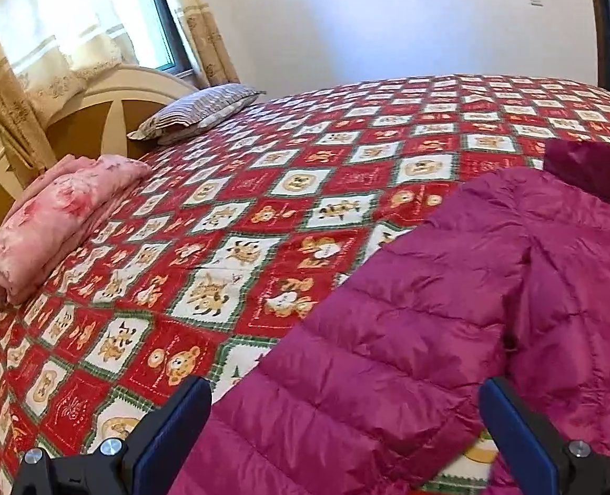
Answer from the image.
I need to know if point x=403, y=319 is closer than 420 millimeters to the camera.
yes
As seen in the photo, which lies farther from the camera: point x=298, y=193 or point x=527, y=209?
point x=298, y=193
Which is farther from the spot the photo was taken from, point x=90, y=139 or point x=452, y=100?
point x=90, y=139
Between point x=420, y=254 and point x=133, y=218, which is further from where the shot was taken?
point x=133, y=218
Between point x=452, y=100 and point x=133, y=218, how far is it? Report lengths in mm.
824
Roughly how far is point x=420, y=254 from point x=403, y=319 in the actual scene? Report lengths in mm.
68
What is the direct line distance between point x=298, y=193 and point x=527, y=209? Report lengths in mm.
324
